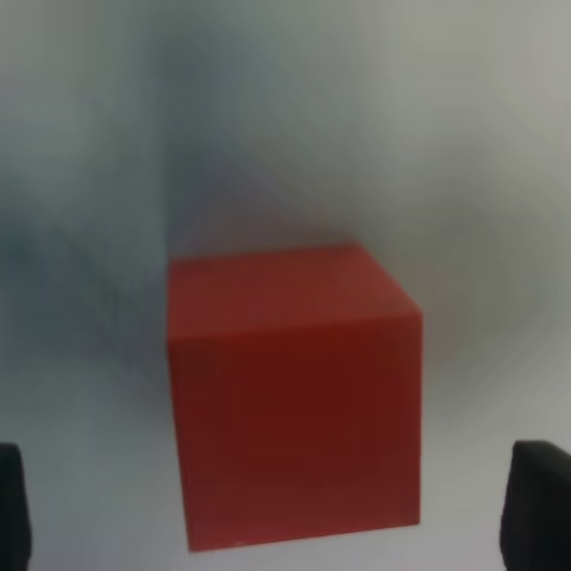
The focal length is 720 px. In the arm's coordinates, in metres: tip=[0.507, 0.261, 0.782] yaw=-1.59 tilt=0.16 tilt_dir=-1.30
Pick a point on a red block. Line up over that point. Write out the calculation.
Red block: pixel (295, 393)
Going straight down, the gripper lands at: (275, 465)
Error right in the image ≈ 0.003 m
Error up in the image ≈ 0.015 m
Image right, in the arm's axes = (cos(yaw), sin(yaw)) = (cos(-1.59), sin(-1.59)) = (-0.019, -1.000)
Image up, in the arm's axes = (-sin(yaw), cos(yaw)) = (1.000, -0.019)
Move = error right × image right + error up × image up = 0.003 × (-0.019, -1.000) + 0.015 × (1.000, -0.019) = (0.015, -0.003) m
New position = tip + move = (0.507, 0.261) + (0.015, -0.003) = (0.522, 0.258) m
Length of the move = √(0.015² + (-0.003)²) = 0.015 m
Lined up already (within 0.02 m)? 0.015 < 0.02, so yes
